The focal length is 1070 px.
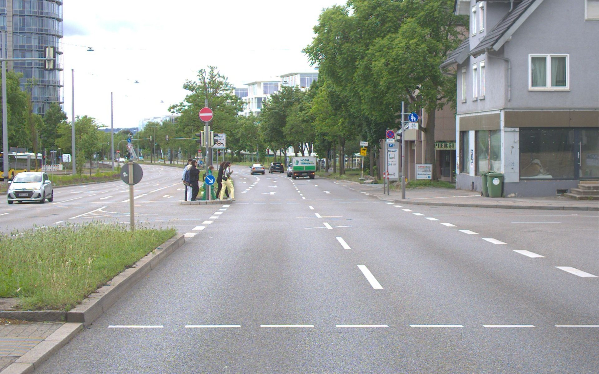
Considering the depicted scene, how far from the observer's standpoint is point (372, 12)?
60.8 meters

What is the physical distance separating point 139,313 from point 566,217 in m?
23.3

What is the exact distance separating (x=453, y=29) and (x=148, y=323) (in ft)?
169

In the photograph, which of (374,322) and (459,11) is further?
(459,11)

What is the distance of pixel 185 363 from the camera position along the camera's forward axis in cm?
831

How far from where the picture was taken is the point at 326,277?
568 inches

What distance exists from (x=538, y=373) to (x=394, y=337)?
1.78 m

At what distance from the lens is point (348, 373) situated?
797 centimetres

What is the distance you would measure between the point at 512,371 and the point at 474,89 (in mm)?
46023

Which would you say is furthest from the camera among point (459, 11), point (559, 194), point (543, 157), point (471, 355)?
point (459, 11)

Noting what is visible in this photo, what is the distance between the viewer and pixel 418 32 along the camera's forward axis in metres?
58.3

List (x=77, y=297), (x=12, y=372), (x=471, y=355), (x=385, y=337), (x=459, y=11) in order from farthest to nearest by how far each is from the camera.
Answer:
(x=459, y=11) → (x=77, y=297) → (x=385, y=337) → (x=471, y=355) → (x=12, y=372)

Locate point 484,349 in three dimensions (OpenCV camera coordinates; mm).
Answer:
(1580, 1401, 9046)

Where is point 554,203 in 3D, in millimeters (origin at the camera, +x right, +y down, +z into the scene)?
(9161, 738, 38122)

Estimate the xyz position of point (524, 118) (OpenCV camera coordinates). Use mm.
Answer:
(9245, -2618, 43536)

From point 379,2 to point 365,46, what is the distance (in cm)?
255

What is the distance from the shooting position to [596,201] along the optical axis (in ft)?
135

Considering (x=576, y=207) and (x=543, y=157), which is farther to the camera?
(x=543, y=157)

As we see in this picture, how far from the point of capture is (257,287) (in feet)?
43.1

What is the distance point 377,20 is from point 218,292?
162 feet

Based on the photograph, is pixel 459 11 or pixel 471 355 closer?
pixel 471 355

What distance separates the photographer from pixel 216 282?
13.9 meters

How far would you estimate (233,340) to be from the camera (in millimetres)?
9375
